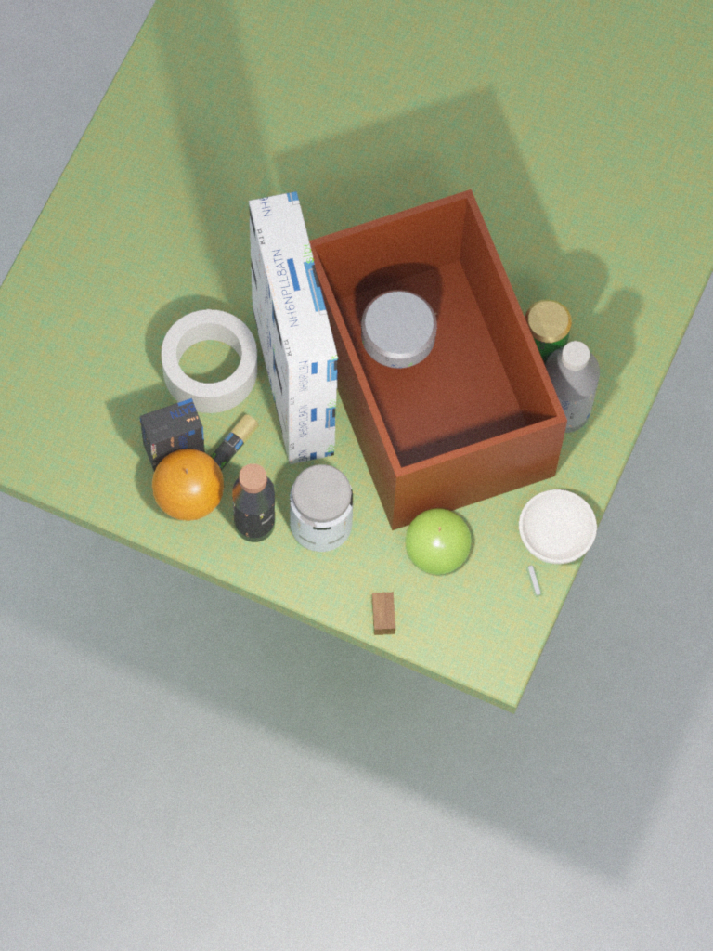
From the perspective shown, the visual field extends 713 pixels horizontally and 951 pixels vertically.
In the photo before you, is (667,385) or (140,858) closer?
(140,858)

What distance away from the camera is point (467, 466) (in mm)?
3351

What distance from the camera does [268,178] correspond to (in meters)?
3.619

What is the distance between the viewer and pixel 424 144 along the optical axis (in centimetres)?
363.9

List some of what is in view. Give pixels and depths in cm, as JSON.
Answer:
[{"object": "battery", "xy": [234, 441], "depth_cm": 347.4}, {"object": "can", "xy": [398, 329], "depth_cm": 341.9}]

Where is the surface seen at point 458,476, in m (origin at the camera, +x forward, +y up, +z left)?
(3.372, -0.002, -0.113)

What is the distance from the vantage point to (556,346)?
3.424 metres

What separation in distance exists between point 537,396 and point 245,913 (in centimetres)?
109.6

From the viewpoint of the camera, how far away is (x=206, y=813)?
4.219m

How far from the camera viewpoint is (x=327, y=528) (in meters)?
3.375

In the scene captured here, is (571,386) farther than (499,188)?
No

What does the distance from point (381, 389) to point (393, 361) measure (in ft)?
0.346

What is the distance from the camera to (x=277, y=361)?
336.0cm

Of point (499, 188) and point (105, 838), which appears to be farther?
point (105, 838)

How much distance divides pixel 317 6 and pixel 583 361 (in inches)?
25.01

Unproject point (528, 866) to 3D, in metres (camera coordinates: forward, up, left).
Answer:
(4.200, -0.541, -0.239)

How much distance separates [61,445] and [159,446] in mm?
139

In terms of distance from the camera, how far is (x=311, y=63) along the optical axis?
367.6 cm
